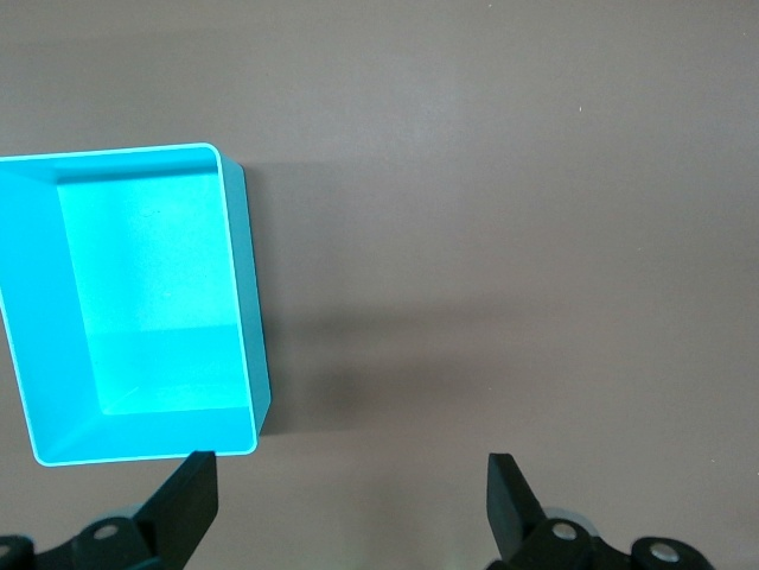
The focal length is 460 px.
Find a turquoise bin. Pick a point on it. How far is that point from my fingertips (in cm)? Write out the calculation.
Where the fingertips would meet: at (354, 464), depth ≈ 16.4 cm
Turquoise bin: at (131, 291), depth ≈ 55.2 cm
Ahead = object depth − fingertip depth = 55.2 − 16.4 = 38.8 cm
Right of the fingertips ≈ -29.5 cm
Down from the fingertips ≈ -6.1 cm
Straight-line distance = √(ahead² + right² + down²) = √(38.8² + (-29.5)² + (-6.1)²) = 49.1 cm
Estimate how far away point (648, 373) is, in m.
0.58
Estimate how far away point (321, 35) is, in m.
0.50
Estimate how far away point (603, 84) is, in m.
0.51
